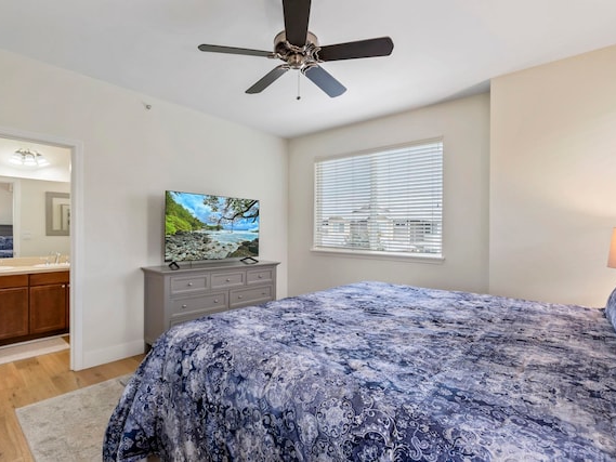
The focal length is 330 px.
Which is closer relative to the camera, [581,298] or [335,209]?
[581,298]

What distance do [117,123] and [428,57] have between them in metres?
2.88

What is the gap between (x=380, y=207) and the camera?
4.19 metres

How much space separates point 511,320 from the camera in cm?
183

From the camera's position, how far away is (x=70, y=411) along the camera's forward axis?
2.25 metres

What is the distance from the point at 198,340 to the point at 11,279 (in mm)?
3237

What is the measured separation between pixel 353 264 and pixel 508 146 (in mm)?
2149

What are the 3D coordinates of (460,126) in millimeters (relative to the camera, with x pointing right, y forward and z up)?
(1584, 3523, 1093)

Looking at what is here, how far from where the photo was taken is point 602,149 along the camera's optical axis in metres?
2.64

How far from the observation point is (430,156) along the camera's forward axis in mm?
3783

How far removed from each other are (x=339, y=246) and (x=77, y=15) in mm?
3510

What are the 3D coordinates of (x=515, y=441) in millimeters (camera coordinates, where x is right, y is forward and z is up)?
(473, 776, -481)

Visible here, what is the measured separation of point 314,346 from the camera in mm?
1361

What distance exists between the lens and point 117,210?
10.6 ft

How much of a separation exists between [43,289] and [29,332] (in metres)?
0.47

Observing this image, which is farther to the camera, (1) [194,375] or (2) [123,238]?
(2) [123,238]

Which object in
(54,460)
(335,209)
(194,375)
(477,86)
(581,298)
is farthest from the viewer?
(335,209)

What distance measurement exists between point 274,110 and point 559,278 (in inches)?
126

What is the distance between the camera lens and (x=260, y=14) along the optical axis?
2.16 m

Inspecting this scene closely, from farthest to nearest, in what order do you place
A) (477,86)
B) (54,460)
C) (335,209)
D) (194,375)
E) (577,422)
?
(335,209) → (477,86) → (54,460) → (194,375) → (577,422)

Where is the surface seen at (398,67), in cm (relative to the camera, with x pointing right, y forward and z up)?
(77, 285, 138)

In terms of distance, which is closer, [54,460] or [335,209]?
[54,460]

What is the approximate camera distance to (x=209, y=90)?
3291 mm
